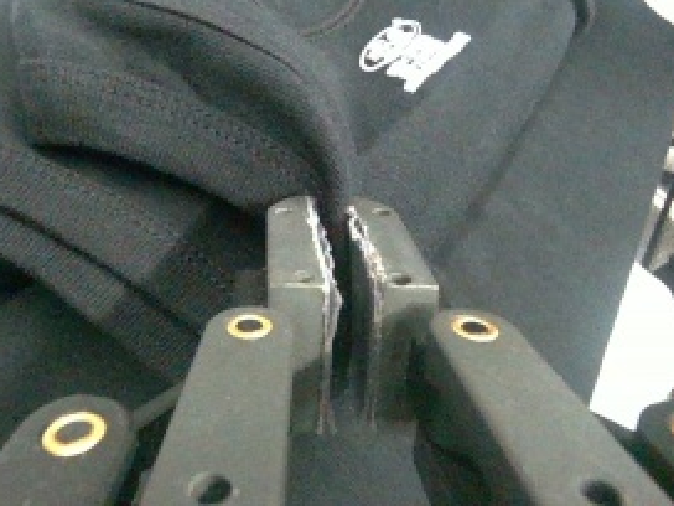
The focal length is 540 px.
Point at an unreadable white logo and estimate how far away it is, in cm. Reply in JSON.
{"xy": [417, 50], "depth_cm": 17.1}
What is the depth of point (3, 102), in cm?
12.3
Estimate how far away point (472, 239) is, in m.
0.171
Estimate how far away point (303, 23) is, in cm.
17.2
